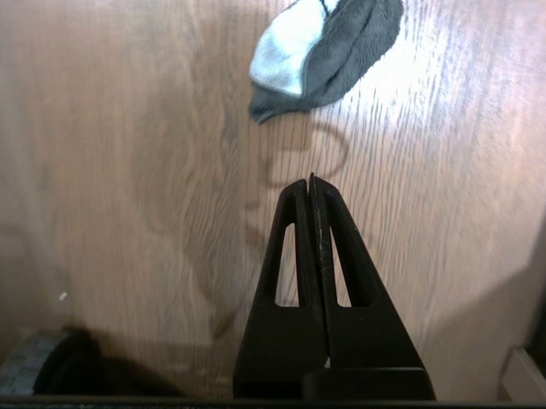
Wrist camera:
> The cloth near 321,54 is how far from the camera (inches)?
12.5 inches.
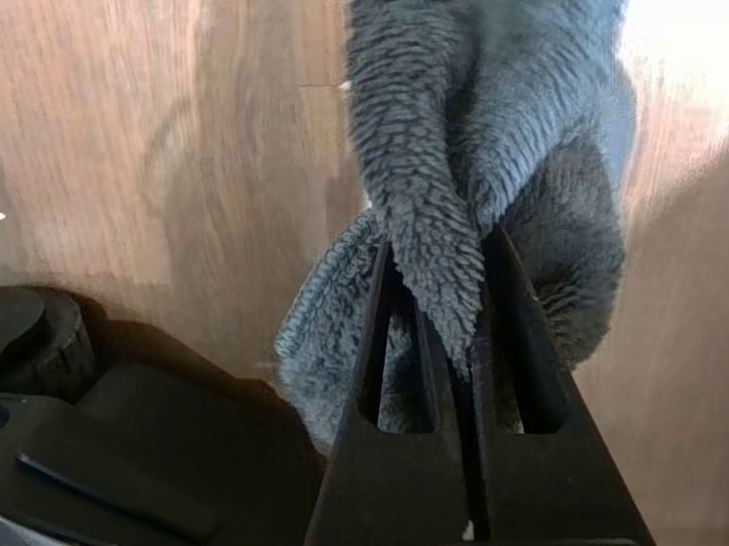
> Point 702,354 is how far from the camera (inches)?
21.6 inches.
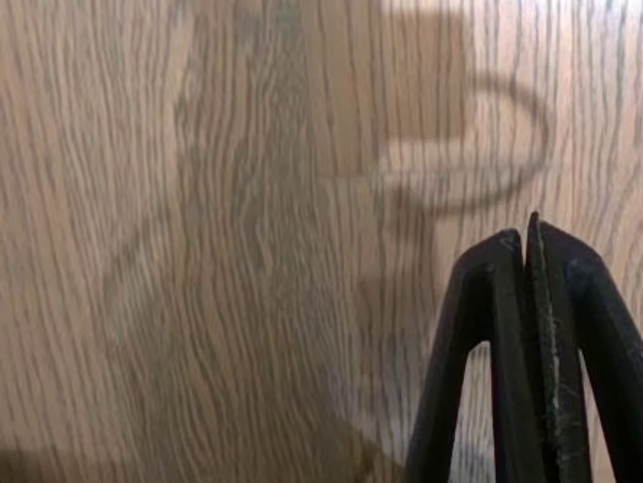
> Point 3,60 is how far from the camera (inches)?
18.8 inches.
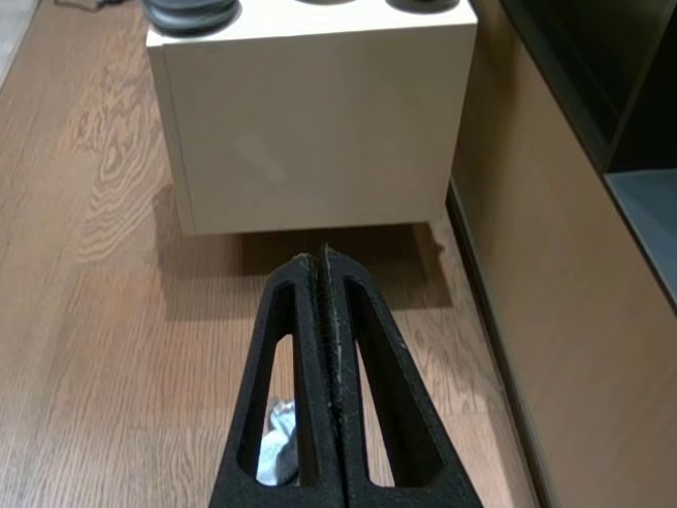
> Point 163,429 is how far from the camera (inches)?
33.6 inches.
